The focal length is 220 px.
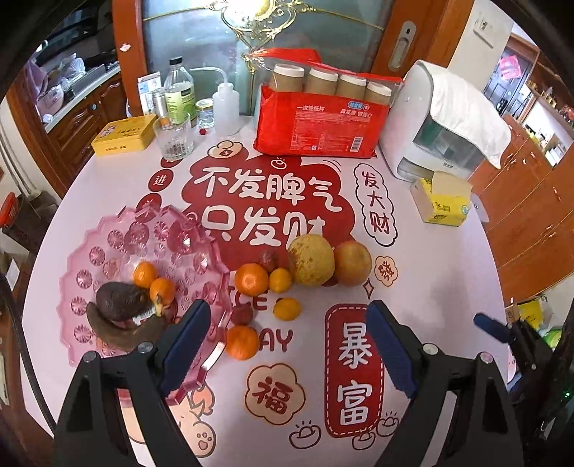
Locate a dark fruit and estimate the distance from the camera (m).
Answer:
[120,300], 0.225 m

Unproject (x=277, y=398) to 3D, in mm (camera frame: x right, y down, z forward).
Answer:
(-11, 207, 245)

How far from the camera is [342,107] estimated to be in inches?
14.37

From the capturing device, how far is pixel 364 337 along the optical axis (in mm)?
300

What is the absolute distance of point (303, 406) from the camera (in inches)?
9.55

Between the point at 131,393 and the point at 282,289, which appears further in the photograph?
the point at 282,289

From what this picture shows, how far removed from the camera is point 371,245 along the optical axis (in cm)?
38.1

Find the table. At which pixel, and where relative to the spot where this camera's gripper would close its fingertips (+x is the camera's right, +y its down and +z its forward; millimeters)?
(448,287), offset (338, 56, 229)

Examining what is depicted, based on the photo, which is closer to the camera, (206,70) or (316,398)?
(316,398)

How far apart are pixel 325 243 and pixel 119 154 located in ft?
1.813

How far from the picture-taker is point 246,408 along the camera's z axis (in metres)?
0.232

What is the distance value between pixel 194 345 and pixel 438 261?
18.52 inches

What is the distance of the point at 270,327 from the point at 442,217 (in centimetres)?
43.0

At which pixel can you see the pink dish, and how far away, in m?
(108, 248), 0.266 m

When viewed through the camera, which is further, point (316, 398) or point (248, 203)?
point (248, 203)

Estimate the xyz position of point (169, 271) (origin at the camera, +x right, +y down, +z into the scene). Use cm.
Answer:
(-17.4, 4.0, 29.6)

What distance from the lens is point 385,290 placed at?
342 millimetres

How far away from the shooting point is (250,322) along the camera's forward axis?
292 millimetres

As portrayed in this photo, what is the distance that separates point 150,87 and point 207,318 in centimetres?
64.4

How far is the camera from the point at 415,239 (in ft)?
1.326
